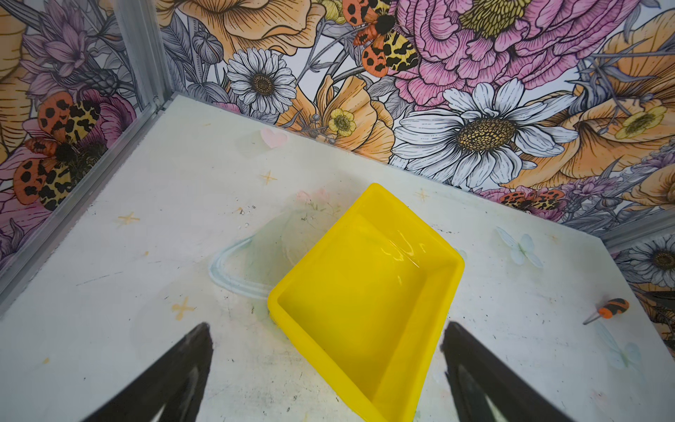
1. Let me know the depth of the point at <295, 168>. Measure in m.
I'd say 0.446 meters.
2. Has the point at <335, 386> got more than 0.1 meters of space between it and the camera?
Yes
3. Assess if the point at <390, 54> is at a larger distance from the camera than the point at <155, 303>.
Yes
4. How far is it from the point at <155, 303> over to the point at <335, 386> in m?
Just about 0.220 meters.
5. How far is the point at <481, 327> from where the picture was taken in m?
0.395 meters.
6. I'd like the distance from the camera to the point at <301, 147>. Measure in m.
Estimated at 0.479 meters.
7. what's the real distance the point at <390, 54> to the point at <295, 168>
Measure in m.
approx 0.242 meters
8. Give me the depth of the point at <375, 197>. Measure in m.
About 0.384 meters.
